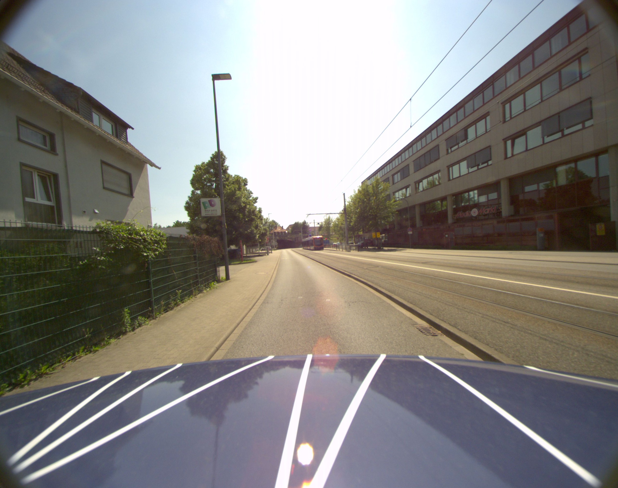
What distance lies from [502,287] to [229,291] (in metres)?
8.65

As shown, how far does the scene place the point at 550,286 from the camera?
5996 mm

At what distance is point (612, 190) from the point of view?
1473cm

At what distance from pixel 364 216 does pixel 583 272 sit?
31.6 m

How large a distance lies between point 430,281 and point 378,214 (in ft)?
103

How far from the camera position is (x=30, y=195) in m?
8.10

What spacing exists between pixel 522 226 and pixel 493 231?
9.12 ft

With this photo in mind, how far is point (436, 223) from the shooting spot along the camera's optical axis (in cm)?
3364

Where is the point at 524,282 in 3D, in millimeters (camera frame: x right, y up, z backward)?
(6525, -1080, -6594)

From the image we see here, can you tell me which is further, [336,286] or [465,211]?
[465,211]

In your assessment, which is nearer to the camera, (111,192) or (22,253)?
(22,253)

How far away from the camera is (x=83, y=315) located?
3.20 meters

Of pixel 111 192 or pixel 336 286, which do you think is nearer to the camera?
pixel 336 286

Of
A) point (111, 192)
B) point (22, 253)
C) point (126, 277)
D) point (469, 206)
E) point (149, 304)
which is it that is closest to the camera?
point (22, 253)

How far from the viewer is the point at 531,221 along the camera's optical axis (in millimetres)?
18787

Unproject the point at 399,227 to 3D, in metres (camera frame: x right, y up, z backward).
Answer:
(18.24, 3.83, -44.30)

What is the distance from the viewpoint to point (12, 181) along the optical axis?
24.0 feet

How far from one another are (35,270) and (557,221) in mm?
27068

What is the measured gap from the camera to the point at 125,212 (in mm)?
12449

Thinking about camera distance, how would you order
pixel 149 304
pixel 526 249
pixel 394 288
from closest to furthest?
1. pixel 149 304
2. pixel 394 288
3. pixel 526 249

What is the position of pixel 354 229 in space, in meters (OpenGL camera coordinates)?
(9.49, 3.70, -46.45)

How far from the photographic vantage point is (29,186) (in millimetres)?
7958

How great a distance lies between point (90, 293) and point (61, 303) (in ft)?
1.31
